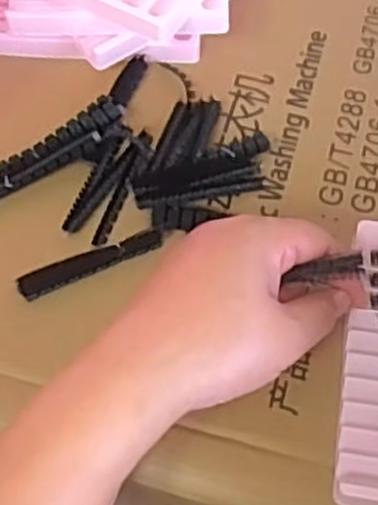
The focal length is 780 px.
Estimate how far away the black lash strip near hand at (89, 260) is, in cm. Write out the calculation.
Edges: (17, 291), (161, 231)
Real span ≈ 8.3 cm
Span in the image = √((161 − 17)² + (291 − 231)²) = 156 px
Depth = focal length × real span / span in the image = 780 × 8.3 / 156 = 41.5 cm
